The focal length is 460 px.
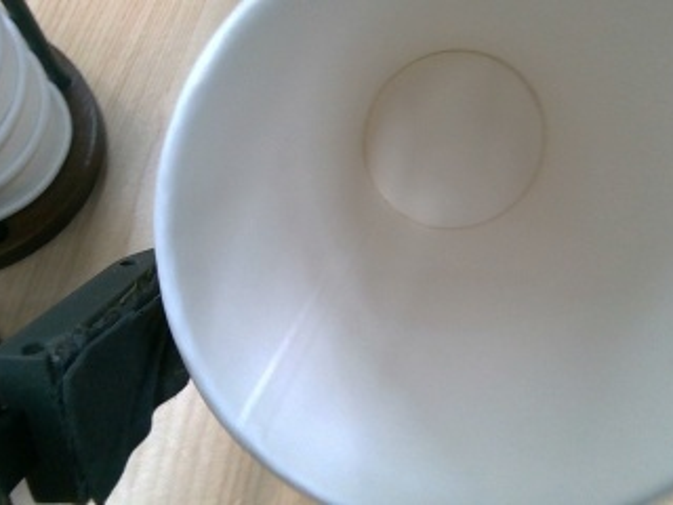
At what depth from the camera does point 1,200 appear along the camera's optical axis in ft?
0.52

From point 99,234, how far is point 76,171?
0.082 feet

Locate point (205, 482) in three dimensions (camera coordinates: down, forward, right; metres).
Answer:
(0.080, 0.161, -0.045)

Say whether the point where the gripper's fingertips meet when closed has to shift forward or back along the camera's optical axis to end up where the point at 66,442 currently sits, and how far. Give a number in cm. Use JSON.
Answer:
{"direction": "back", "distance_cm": 6.0}

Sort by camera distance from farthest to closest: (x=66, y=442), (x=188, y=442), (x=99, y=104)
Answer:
(x=99, y=104) > (x=188, y=442) > (x=66, y=442)

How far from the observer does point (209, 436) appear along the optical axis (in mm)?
165

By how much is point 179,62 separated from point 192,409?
149 millimetres

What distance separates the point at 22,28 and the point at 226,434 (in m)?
0.15

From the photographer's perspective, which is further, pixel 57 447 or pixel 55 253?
pixel 55 253

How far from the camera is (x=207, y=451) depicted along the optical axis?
0.16 meters

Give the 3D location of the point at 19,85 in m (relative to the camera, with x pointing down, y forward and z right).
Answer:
(-0.053, 0.149, -0.099)

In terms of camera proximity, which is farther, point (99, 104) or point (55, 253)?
point (99, 104)

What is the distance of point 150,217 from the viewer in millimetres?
186

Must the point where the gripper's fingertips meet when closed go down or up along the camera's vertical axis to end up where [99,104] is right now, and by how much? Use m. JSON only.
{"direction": "up", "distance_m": 0.069}

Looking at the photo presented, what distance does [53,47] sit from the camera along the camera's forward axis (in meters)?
0.19

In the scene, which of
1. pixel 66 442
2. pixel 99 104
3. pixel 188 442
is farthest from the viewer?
pixel 99 104

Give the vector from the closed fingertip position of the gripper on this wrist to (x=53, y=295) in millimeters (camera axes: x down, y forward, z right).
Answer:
(9, 63, -122)

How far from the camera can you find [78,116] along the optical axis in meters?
0.18

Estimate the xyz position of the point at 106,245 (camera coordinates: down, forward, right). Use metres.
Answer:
(-0.003, 0.182, -0.089)

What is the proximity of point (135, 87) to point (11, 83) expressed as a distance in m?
0.06

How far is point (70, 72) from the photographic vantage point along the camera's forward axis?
0.19 meters

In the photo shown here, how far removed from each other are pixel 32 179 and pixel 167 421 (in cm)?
9.6

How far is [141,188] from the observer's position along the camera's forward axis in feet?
0.62

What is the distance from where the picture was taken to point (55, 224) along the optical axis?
0.17 meters

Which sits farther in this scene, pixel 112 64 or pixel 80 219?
pixel 112 64

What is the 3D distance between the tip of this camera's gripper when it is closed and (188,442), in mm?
107
